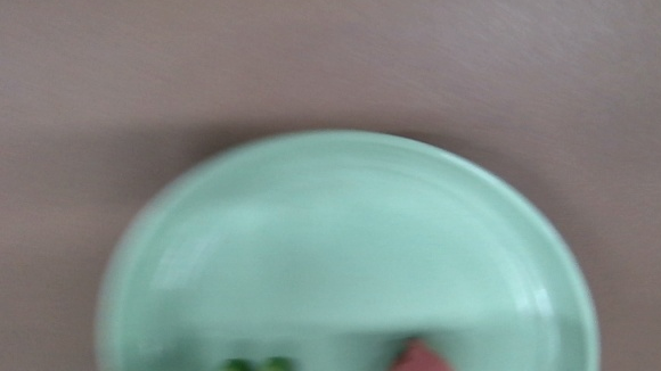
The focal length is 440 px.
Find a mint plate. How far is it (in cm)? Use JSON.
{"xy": [343, 244], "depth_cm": 18.1}
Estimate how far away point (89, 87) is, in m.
0.171
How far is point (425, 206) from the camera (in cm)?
17.2
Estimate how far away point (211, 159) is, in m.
0.177
